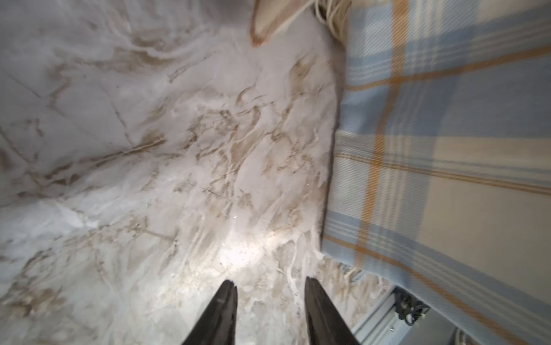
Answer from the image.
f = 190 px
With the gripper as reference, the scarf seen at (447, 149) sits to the right.
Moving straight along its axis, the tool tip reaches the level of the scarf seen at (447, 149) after 105 millimetres.
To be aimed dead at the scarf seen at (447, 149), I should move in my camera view up.
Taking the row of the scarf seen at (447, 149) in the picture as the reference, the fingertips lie below it.
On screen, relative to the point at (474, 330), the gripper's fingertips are higher.
